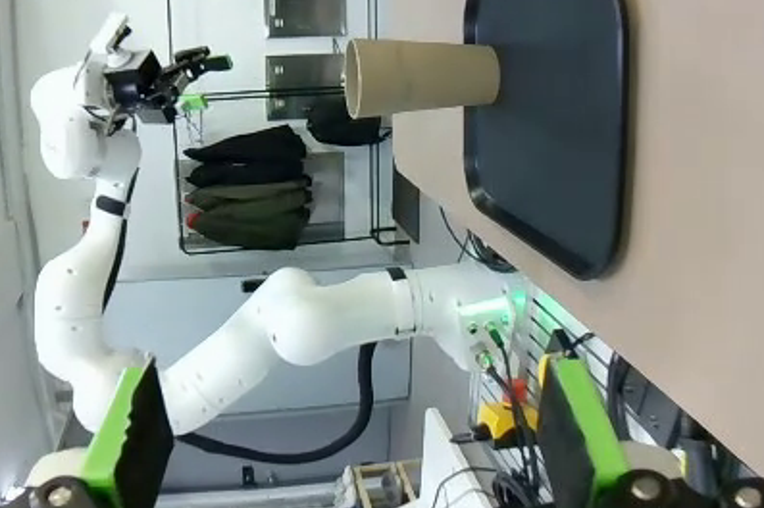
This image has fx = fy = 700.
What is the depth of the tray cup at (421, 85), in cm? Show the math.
Physical size ≈ 6.9 cm
Edges: (421, 43), (421, 110)
Apparent size = 110 − 43 = 67 px
Depth = focal length × physical size ÷ apparent size = 700 × 6.9 ÷ 67 = 72.1 cm
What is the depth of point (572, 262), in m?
0.587
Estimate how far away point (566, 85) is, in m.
0.583
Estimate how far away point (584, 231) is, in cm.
57.6
